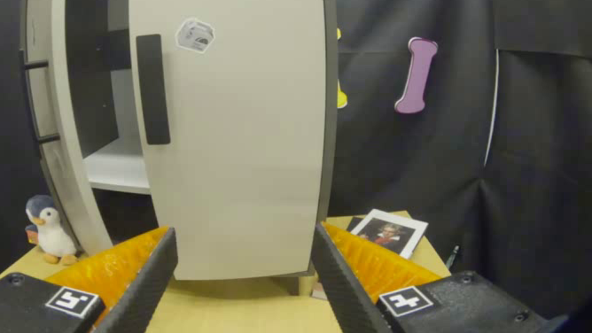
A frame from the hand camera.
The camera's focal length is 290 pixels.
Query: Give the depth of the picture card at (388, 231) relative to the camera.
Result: approximately 68.2 centimeters
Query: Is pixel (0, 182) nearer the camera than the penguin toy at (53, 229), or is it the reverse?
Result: the penguin toy at (53, 229)
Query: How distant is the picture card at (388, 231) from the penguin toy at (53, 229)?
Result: approximately 86.9 centimeters
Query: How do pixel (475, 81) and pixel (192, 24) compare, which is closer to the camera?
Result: pixel (192, 24)
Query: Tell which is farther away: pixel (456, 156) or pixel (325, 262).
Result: pixel (456, 156)
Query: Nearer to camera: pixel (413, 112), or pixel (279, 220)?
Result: pixel (279, 220)
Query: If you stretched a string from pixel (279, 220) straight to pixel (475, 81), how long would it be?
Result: approximately 90.8 centimeters
